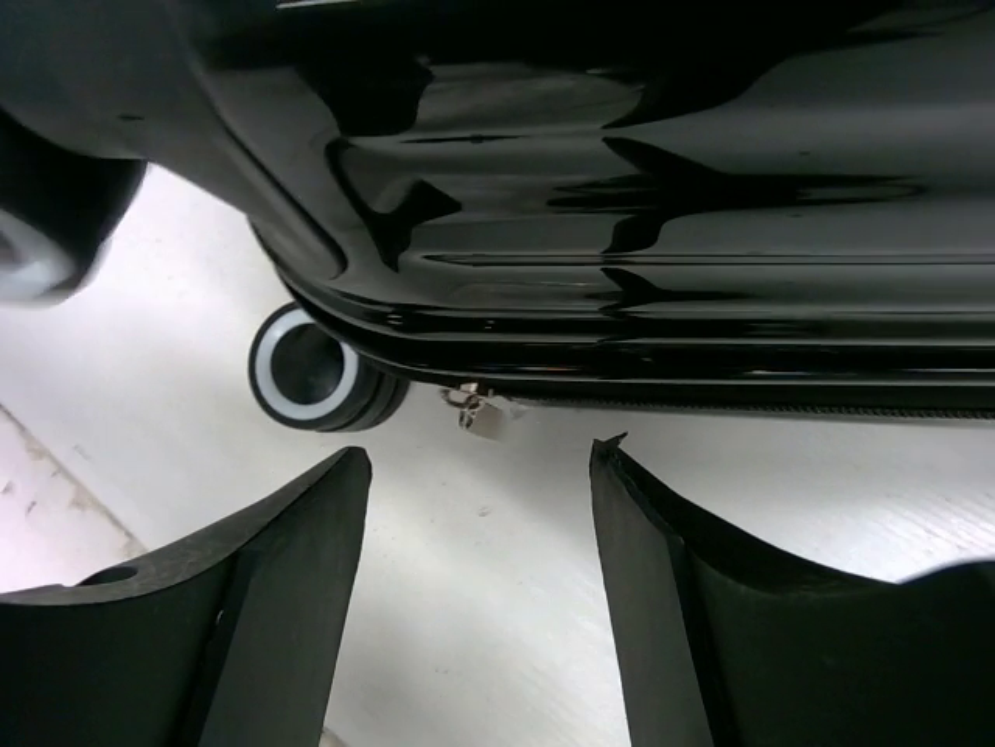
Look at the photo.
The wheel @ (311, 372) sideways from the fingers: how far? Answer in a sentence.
Measured left/right from the fingertips, the wheel @ (311, 372) sits 3 inches to the left.
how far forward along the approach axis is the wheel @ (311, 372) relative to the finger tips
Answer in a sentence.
Along the tool axis, the wheel @ (311, 372) sits beyond the tool tip by 3 inches.
